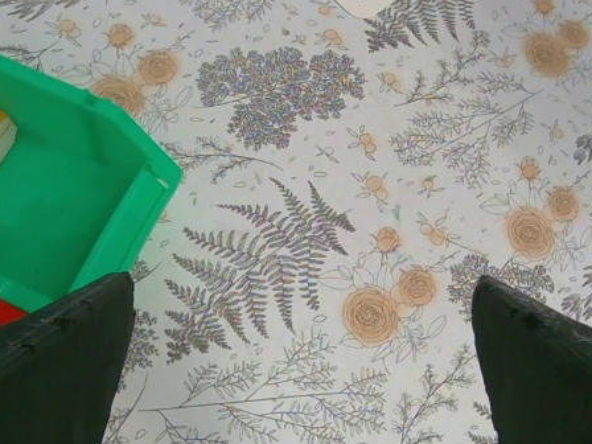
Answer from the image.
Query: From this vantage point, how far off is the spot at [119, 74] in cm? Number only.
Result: 41.5
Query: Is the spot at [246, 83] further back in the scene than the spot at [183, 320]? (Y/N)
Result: Y
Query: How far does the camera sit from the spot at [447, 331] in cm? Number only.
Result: 39.6
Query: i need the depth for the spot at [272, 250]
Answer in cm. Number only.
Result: 39.3
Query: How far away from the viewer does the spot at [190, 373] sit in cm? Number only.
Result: 35.9
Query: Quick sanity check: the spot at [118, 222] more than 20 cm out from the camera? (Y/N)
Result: Y
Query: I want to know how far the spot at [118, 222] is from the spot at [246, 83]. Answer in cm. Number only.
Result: 15.8
